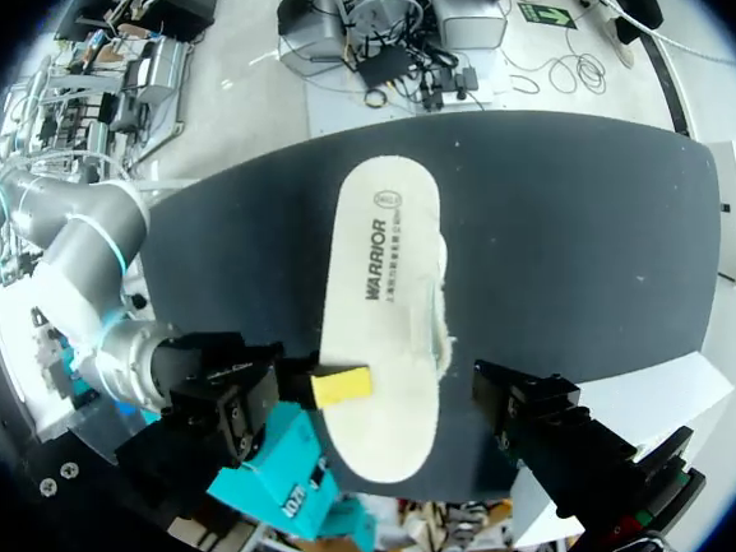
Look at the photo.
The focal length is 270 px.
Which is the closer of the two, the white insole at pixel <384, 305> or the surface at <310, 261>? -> the white insole at pixel <384, 305>
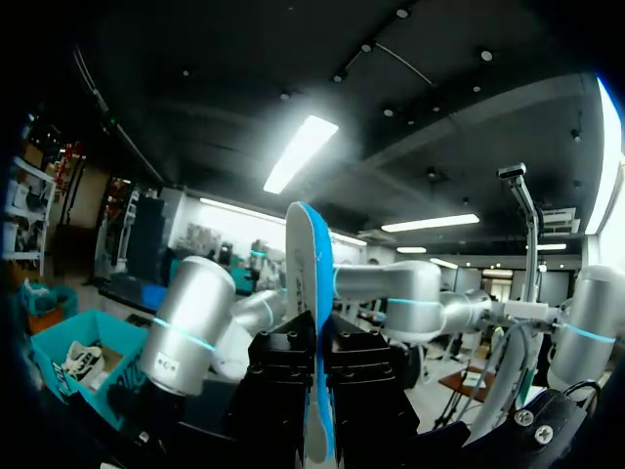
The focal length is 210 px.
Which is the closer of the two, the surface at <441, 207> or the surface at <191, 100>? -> the surface at <191, 100>
